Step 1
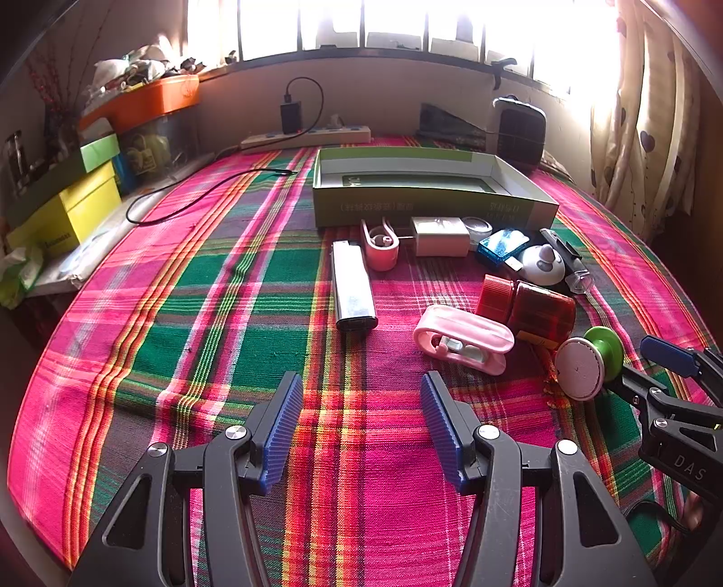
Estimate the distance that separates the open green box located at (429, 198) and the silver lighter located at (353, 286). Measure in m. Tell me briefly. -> roughly 0.109 metres
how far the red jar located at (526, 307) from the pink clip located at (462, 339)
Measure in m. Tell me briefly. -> Approximately 0.043 metres.
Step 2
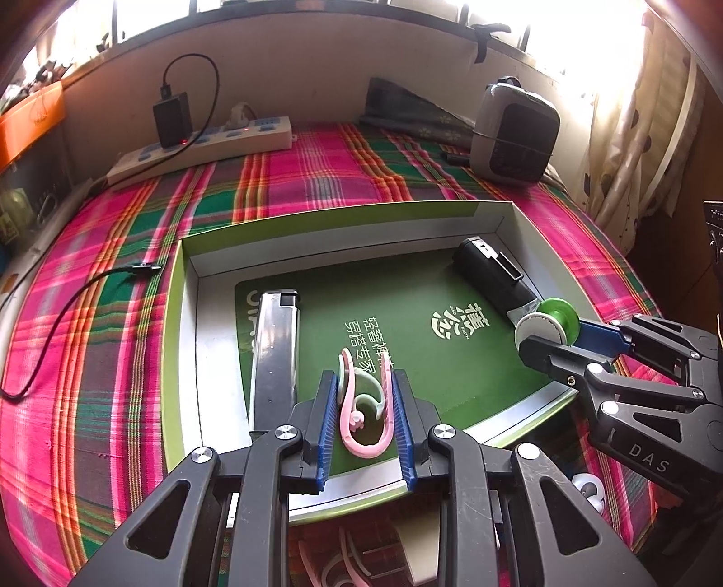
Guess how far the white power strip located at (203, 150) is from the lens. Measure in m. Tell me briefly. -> 0.250 metres from the camera.
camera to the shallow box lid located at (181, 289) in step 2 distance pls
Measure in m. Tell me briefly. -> Estimated at 0.126 metres.
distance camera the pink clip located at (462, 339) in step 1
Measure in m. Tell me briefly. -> Maybe 0.117 metres.
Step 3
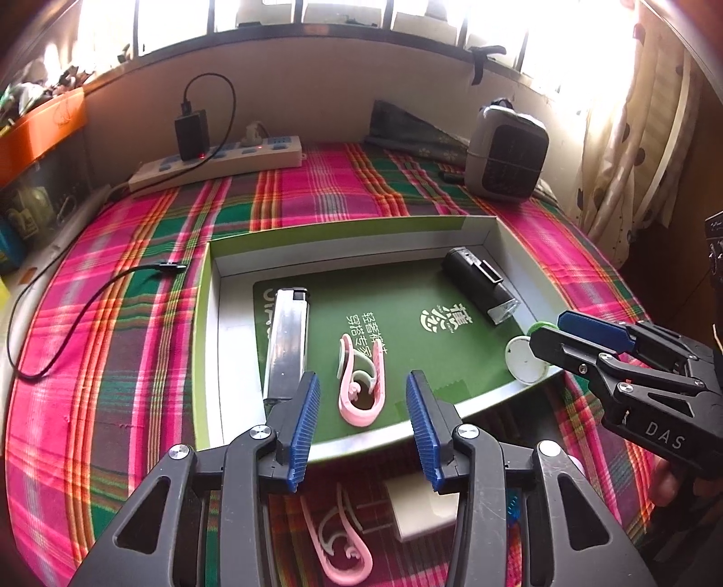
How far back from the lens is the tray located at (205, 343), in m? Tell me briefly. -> That's 0.132 metres.
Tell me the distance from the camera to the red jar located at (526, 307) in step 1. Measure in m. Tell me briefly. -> Around 0.126 metres.
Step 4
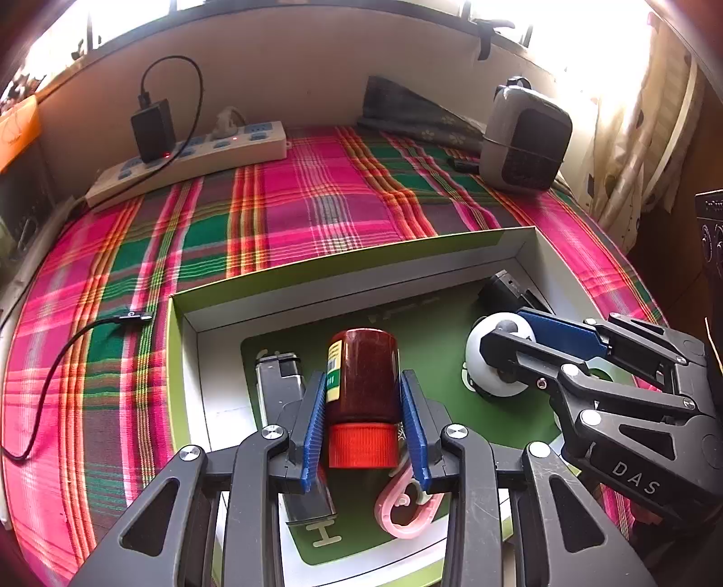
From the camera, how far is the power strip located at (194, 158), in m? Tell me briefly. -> Close to 0.222 metres.
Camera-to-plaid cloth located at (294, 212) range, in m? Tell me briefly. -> 0.203 metres.
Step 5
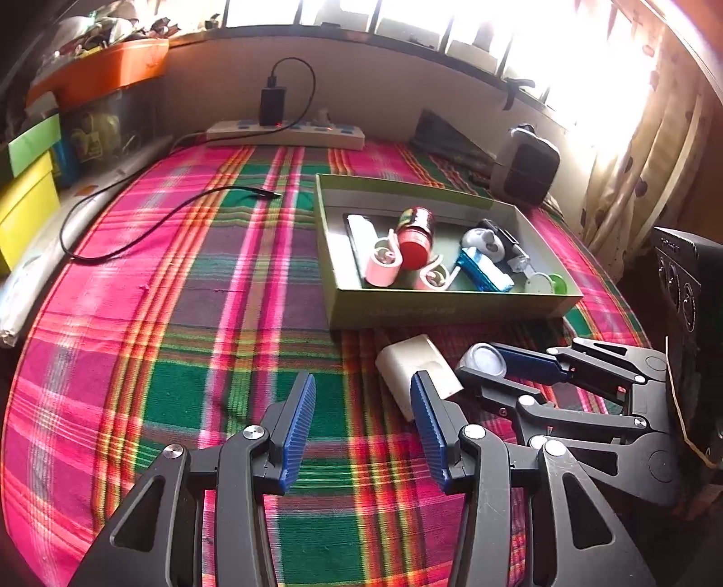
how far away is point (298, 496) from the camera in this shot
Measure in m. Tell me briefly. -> About 0.105 metres.
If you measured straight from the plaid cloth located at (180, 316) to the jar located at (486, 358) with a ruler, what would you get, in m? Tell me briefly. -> Somewhere around 0.190 metres.
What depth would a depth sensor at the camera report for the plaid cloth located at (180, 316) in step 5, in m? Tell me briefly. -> 0.150 metres from the camera.
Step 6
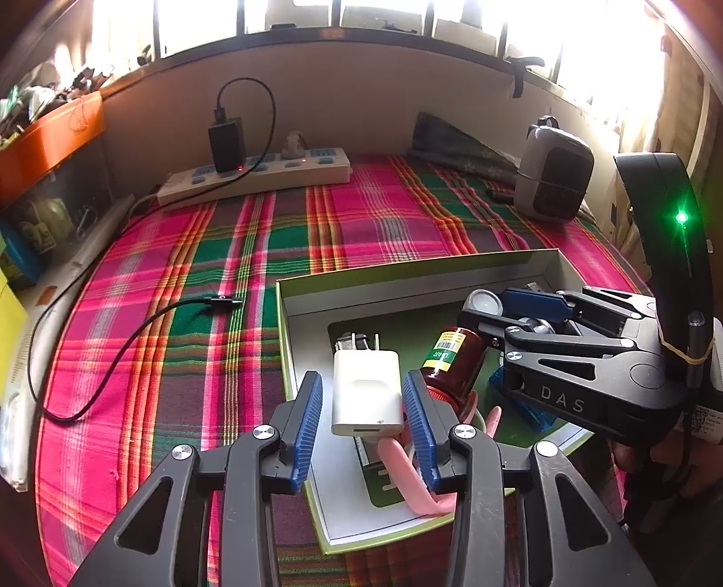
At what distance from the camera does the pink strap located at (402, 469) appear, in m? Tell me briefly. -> 0.107 metres or so.
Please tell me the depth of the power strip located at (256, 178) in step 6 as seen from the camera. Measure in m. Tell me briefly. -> Approximately 0.293 metres.
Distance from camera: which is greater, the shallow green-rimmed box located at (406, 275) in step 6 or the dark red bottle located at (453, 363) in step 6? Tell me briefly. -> Looks like the shallow green-rimmed box.
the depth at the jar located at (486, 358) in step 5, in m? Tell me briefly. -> The depth is 0.151 metres.
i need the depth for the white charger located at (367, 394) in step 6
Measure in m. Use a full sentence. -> The camera is 0.121 metres from the white charger located at (367, 394) in step 6.
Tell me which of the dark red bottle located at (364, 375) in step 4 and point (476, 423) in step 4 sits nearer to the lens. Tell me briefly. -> Closer: the dark red bottle located at (364, 375) in step 4
